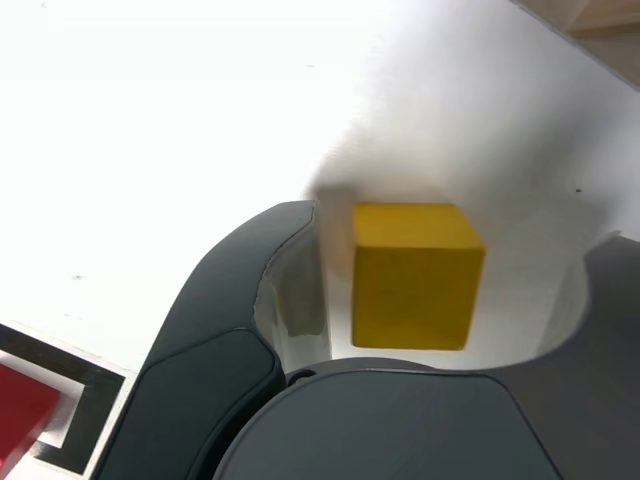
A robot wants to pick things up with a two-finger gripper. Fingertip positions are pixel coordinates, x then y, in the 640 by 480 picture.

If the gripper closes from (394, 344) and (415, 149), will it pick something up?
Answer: Yes

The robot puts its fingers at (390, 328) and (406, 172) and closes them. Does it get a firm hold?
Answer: Yes

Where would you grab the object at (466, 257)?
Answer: [[313, 258], [496, 224]]

